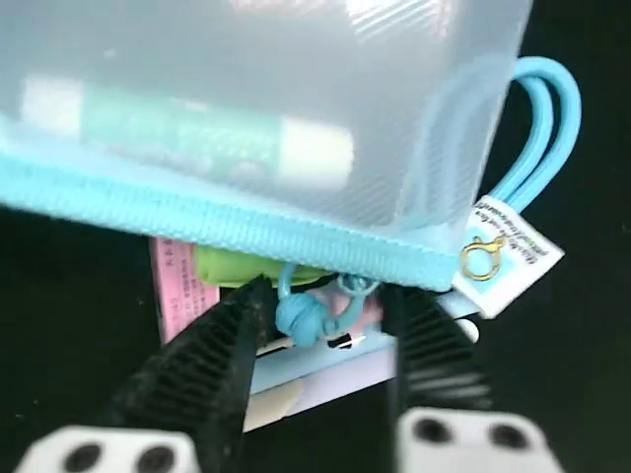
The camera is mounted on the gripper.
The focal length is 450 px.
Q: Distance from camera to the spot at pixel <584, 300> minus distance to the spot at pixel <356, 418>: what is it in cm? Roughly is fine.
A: 4 cm
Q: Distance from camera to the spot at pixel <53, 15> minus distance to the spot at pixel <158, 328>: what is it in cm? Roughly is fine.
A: -3 cm
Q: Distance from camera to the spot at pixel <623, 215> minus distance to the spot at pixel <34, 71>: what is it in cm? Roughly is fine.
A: 10 cm
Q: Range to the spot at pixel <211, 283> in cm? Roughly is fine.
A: 13 cm
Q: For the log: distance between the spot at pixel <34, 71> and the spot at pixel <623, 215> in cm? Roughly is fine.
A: 24 cm
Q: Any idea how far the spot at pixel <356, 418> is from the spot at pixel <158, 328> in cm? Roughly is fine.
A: 9 cm
